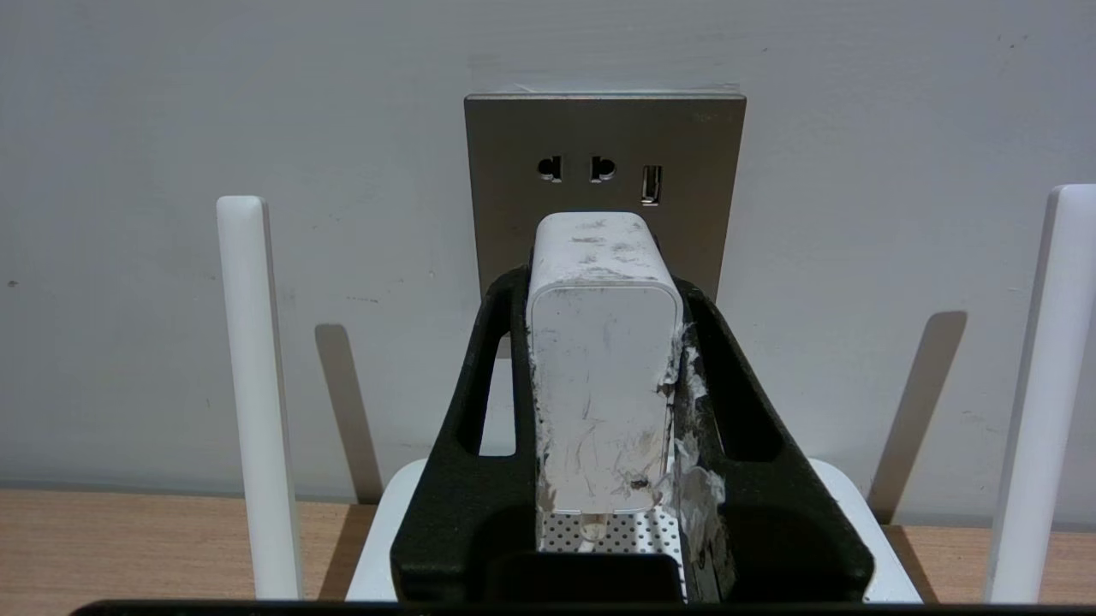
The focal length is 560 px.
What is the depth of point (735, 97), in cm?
19.0
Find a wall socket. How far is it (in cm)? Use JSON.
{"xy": [572, 152], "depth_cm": 19.8}
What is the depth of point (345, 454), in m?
0.282
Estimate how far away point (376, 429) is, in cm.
27.3
